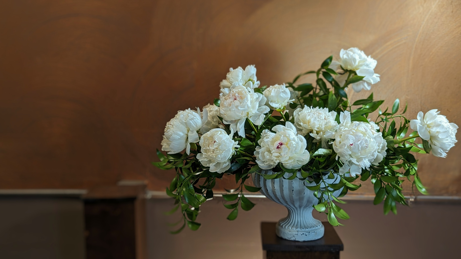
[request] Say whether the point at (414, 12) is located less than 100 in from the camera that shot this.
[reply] yes
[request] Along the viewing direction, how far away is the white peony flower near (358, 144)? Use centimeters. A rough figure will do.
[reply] Looks like 99 cm.
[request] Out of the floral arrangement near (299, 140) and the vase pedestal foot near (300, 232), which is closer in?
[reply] The floral arrangement is in front.
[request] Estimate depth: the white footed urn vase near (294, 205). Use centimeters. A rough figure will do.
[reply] 118 cm, roughly.
